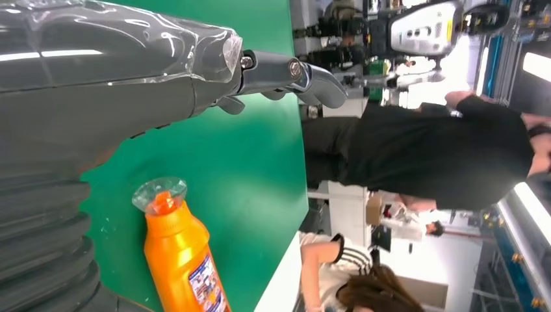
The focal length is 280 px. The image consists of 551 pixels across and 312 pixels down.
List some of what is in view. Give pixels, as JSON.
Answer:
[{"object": "cap", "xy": [159, 194]}]

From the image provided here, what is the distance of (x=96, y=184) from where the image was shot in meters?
0.307
